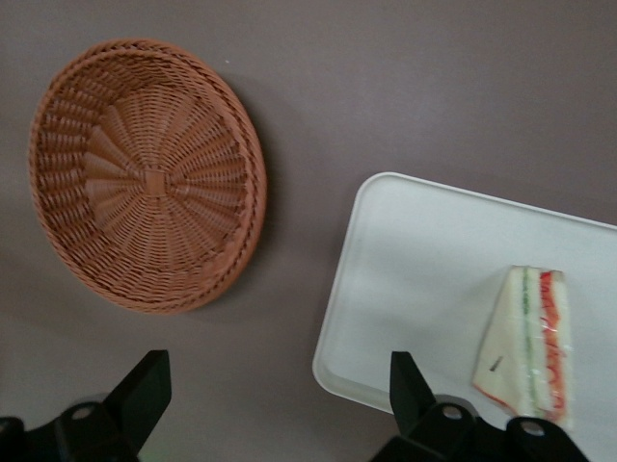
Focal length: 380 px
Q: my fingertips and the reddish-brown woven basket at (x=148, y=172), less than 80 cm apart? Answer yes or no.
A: Yes.
